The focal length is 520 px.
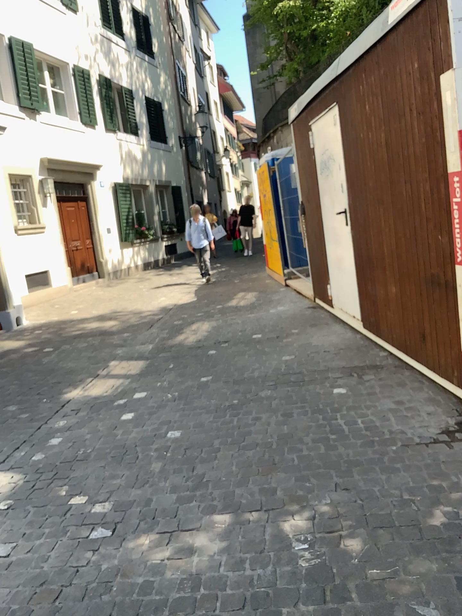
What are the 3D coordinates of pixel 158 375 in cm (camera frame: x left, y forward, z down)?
(68, 481, 64)

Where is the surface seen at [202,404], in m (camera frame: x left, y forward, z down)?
(0.22, 3.90, 0.74)

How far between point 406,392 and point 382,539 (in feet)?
5.23

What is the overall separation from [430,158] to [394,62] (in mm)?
739

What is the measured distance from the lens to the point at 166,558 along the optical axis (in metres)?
2.18

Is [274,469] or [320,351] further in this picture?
[320,351]

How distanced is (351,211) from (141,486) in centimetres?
293

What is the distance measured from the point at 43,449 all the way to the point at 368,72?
348 centimetres

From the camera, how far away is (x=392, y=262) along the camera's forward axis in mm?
3820

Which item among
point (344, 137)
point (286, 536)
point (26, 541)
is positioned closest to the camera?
point (286, 536)

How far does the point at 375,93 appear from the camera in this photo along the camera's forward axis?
3633 millimetres

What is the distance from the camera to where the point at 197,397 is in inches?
160

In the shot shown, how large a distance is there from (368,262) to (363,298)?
18.2 inches

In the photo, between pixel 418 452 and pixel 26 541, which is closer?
pixel 26 541

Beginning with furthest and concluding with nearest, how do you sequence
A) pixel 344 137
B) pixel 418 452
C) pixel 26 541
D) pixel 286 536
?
pixel 344 137 > pixel 418 452 > pixel 26 541 > pixel 286 536

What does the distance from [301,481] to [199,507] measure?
1.70 feet

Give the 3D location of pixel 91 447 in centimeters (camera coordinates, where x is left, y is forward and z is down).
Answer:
(92, 341, 93)

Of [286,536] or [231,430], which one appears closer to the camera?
[286,536]

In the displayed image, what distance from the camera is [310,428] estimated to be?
3189 mm

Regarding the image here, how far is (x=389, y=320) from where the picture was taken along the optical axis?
13.5 feet

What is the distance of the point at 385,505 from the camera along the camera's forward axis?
2.29 metres

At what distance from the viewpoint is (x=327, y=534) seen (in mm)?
2156

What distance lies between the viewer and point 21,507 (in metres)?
2.79
